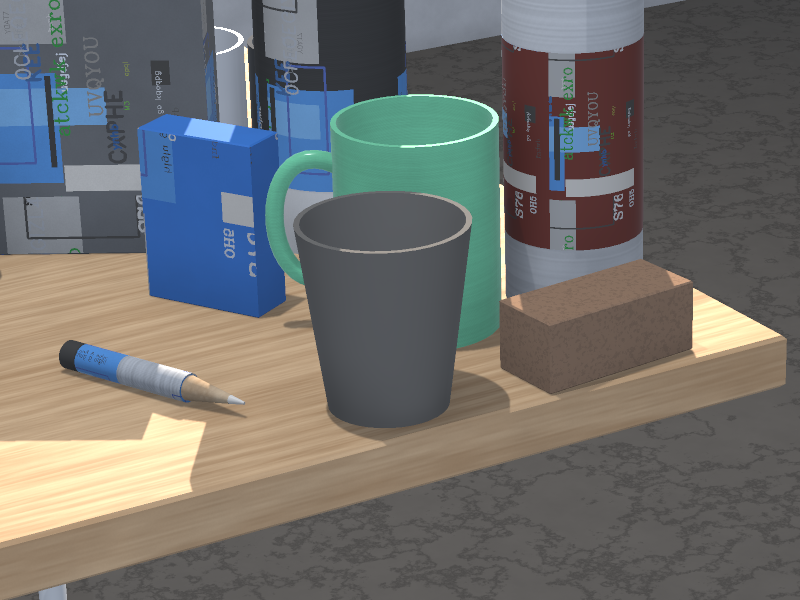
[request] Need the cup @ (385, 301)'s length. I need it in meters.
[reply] 0.12 m
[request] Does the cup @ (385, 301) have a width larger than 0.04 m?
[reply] yes
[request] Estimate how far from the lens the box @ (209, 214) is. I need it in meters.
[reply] 1.42 m
